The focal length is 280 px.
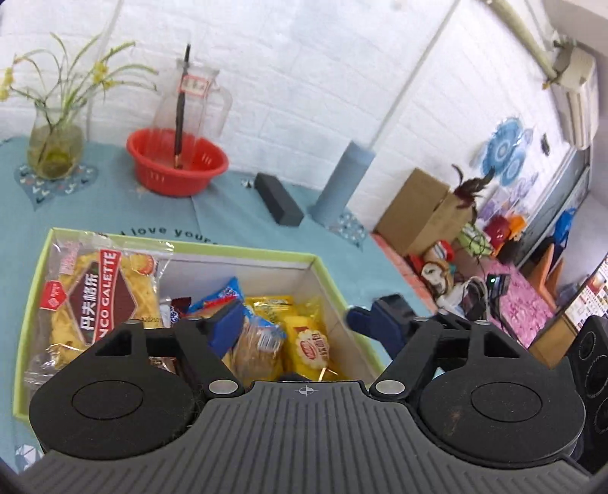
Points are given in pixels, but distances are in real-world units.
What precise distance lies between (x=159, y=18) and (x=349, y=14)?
1.246 feet

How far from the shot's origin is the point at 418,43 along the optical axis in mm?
550

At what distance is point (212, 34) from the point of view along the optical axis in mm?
397

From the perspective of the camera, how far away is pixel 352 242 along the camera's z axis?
60.6cm

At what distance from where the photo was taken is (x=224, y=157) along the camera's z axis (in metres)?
0.486

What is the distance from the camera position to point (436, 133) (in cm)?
78.1

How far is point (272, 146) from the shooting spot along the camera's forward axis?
2.013 feet

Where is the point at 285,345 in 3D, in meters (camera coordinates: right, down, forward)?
(-0.022, 0.097, 0.241)

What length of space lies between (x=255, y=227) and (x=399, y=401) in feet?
1.446

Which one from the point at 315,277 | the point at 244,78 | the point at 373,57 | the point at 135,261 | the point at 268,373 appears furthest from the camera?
the point at 373,57

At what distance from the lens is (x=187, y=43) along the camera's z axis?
0.389m

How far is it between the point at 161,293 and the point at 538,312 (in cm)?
192.0

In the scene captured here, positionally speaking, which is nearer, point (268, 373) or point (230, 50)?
point (268, 373)

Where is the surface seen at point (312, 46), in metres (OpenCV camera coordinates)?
(0.004, -0.392, 0.485)

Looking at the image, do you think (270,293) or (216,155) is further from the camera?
(216,155)

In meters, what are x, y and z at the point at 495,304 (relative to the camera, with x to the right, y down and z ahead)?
(0.688, 0.249, 0.869)

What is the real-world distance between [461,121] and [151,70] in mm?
893

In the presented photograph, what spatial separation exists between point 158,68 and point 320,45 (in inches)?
12.86

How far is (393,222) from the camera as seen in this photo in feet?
2.960

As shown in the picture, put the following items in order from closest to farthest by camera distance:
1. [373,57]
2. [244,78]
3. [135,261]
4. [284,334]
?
[135,261]
[284,334]
[244,78]
[373,57]

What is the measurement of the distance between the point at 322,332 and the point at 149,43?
53.9cm

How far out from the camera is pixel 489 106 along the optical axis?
2.577 ft

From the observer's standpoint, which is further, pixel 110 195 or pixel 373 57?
pixel 373 57
